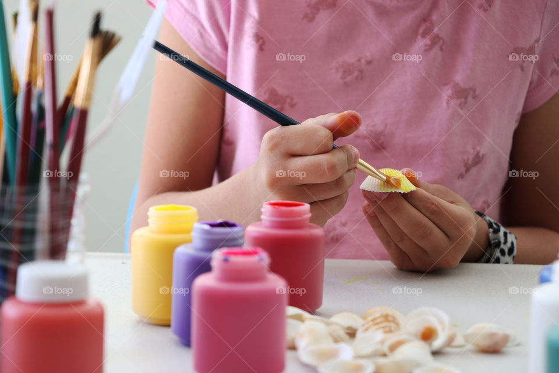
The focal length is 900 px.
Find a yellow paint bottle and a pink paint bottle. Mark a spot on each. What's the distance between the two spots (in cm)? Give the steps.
Yellow paint bottle: at (158, 259), depth ≈ 54.2 cm
Pink paint bottle: at (292, 249), depth ≈ 55.7 cm
Offset in the image plane ≈ 8.1 cm
Depth offset = 55.7 − 54.2 = 1.5 cm
Straight-line distance = √(offset in the image plane² + depth offset²) = √(8.1² + 1.5²) = 8.2 cm
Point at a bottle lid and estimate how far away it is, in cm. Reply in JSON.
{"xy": [51, 282], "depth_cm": 42.5}
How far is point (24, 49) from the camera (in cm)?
46.6
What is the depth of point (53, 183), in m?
0.45
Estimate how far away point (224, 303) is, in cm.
45.7
